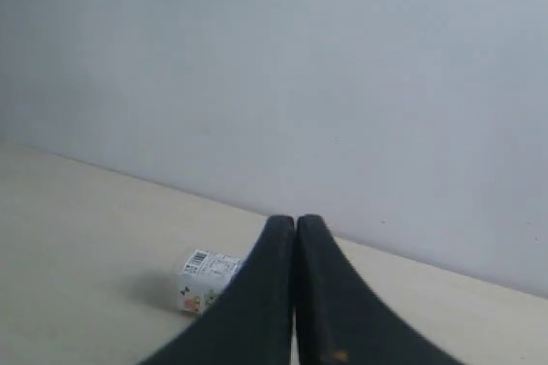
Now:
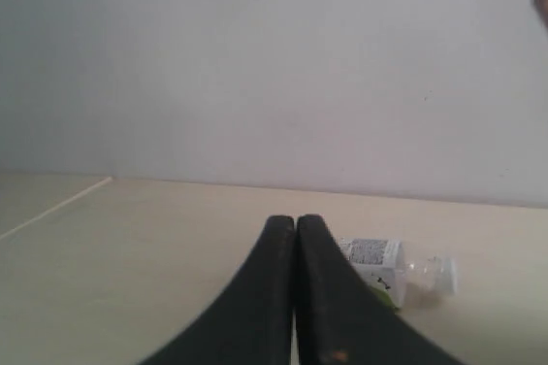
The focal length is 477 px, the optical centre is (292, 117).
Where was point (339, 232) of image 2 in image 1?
[228, 246]
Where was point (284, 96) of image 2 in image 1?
[205, 103]
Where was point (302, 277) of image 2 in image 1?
on the gripper
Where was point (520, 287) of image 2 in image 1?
hidden
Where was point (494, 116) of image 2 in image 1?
[389, 168]
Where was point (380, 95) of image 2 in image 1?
[296, 125]
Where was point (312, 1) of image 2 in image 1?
[254, 22]
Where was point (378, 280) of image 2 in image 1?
hidden
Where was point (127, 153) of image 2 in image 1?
[23, 119]
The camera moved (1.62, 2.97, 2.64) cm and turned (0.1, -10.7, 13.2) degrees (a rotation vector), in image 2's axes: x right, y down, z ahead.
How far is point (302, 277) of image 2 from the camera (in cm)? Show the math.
Match in image 1: it moves with the camera, so can't triangulate
Depth by eye ≈ 9.5 cm
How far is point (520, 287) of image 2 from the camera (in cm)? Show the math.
Match in image 1: hidden, so can't triangulate
Depth by eye ≈ 52.6 cm
